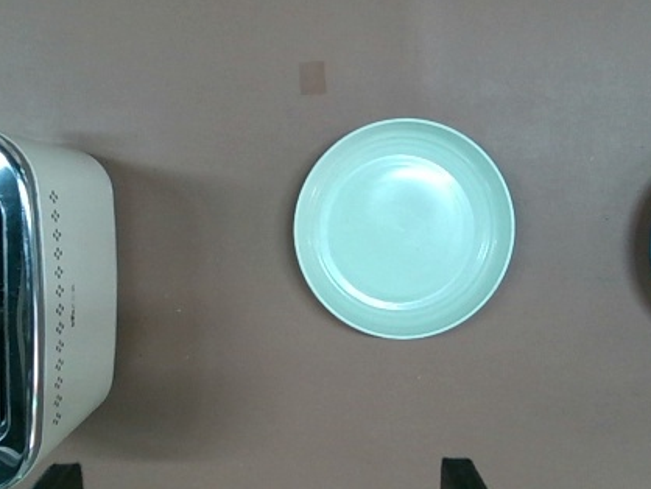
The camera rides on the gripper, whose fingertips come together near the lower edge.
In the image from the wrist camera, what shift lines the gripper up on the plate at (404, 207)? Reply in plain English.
The planar move that aligns the end effector with the plate at (404, 207) is 10.2 cm right and 6.3 cm up.
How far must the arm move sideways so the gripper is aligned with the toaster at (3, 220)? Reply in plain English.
Measured left/right from the fingertips, the toaster sits 18.3 cm left.
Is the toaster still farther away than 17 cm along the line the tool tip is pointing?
Yes
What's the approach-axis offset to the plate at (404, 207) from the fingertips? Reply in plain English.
Along the gripper's pointing direction, the plate at (404, 207) lies ahead of the fingertips by 40.3 cm.
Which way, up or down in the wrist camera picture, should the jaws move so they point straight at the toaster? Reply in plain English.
In the camera picture, the jaws need to travel toward the toaster by going up.
